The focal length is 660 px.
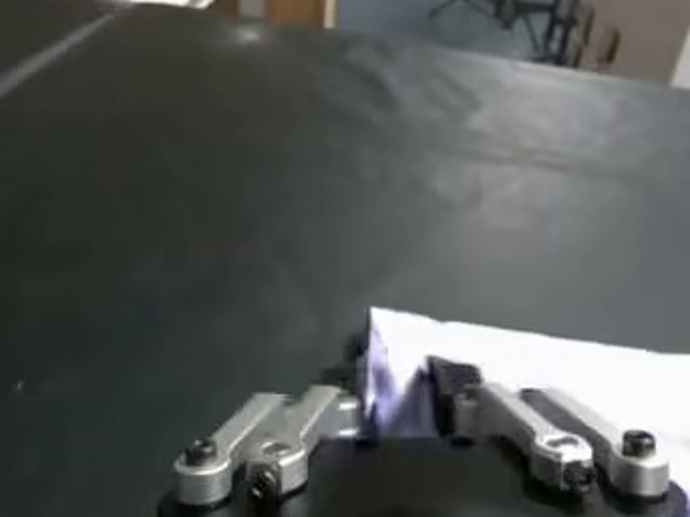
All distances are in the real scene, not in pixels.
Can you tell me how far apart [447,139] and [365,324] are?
0.21m

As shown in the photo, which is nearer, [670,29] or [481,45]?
[670,29]

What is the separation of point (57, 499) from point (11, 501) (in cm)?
1.5

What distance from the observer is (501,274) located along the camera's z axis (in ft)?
1.16

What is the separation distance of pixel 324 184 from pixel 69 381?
193 millimetres

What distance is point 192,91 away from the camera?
0.49 meters

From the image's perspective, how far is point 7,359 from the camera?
0.28 m

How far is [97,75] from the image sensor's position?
0.49m

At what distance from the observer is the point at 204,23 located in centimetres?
59.8

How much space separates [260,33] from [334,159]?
222mm

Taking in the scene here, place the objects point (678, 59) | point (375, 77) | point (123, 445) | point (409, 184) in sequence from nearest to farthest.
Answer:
point (123, 445), point (409, 184), point (375, 77), point (678, 59)

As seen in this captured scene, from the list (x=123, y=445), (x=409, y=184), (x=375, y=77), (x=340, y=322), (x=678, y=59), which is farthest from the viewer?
(x=678, y=59)

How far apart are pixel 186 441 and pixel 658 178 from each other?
0.37 m

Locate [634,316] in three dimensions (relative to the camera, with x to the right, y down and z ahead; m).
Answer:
(0.150, 0.030, 0.336)

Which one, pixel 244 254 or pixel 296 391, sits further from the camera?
pixel 244 254

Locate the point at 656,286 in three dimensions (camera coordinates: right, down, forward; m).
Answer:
(0.172, 0.015, 0.358)

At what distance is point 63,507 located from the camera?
230mm

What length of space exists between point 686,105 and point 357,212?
0.37 metres

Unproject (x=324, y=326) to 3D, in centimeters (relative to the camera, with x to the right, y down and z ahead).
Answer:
(-0.9, 3.1, 31.0)

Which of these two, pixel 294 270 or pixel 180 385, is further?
pixel 294 270

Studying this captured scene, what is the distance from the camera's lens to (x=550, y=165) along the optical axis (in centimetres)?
45.3

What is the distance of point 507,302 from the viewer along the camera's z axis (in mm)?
337

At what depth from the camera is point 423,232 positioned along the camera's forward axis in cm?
37.6
